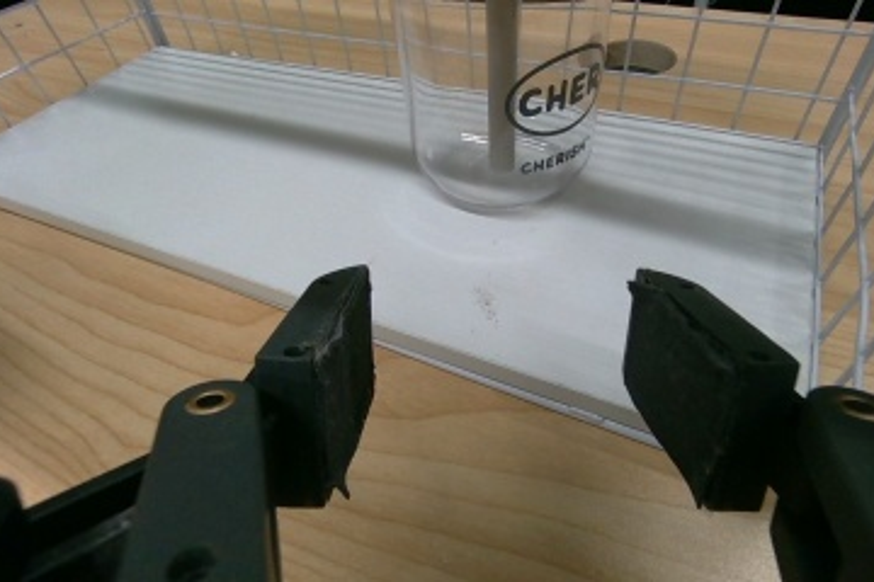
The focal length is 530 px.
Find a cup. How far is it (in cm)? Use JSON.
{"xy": [503, 56], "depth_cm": 15.6}
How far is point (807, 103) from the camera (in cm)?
26.9
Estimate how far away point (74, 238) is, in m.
0.243
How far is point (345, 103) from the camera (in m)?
0.272
